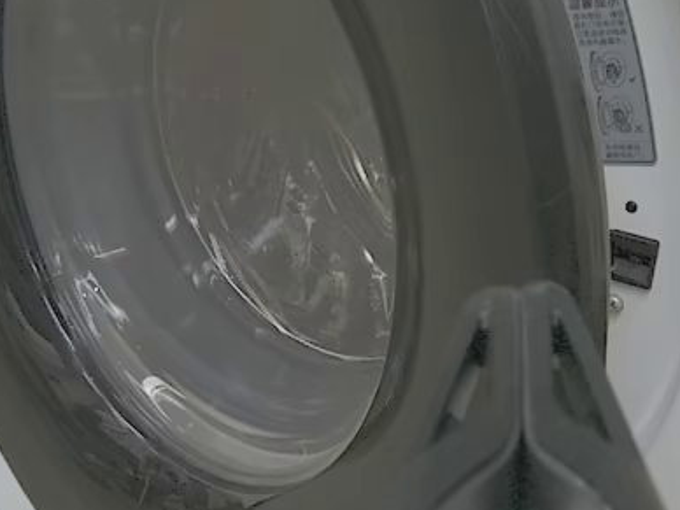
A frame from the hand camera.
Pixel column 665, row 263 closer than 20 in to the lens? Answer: Yes
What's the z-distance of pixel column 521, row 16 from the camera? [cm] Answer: It's about 21.8 cm away.
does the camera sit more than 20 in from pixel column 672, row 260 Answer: No
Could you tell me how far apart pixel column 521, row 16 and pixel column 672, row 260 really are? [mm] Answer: I get 158 mm.
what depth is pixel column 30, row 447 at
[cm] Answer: Somewhere near 54.4 cm.
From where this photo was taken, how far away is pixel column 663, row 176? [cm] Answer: Maybe 32.7 cm.
